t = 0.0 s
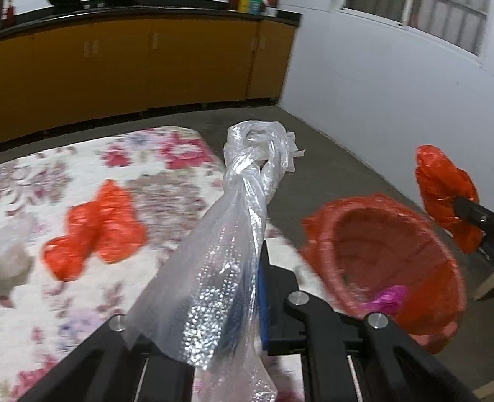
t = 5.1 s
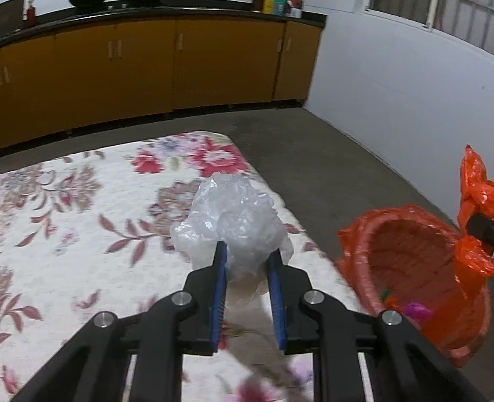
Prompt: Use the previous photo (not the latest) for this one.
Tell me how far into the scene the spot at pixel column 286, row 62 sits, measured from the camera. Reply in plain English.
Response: Estimated at 191 cm.

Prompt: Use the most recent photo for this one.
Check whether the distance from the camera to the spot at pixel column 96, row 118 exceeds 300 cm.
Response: No

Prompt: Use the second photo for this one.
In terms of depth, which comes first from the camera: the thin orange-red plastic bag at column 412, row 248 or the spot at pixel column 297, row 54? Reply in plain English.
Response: That's the thin orange-red plastic bag at column 412, row 248.

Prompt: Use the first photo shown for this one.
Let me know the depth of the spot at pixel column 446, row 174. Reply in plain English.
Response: Looks like 18 cm.

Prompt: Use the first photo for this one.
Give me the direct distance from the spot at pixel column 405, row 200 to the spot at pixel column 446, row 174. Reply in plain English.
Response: Around 145 cm.

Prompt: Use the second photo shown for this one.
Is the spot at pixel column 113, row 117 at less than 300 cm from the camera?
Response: Yes

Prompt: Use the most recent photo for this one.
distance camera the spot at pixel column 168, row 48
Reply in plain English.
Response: 132 cm, roughly.

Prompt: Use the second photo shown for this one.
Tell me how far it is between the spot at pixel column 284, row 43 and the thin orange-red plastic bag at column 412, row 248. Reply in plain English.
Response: Roughly 175 cm in a straight line.

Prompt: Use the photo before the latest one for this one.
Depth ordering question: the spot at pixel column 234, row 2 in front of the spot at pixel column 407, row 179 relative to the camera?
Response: No

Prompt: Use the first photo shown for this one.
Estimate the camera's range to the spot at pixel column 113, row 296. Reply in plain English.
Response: It's about 23 cm away.

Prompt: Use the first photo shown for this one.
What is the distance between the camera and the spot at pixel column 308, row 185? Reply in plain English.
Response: Looks like 134 cm.

